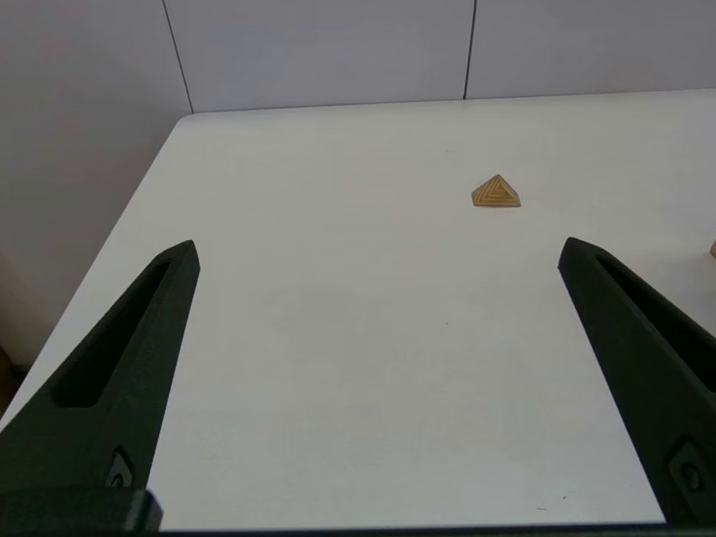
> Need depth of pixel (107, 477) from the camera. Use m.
0.067 m
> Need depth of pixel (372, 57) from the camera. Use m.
0.658 m
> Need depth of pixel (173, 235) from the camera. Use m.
0.475 m
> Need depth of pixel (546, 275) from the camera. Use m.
0.418 m
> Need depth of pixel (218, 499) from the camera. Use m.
0.280 m
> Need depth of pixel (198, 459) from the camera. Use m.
0.299 m
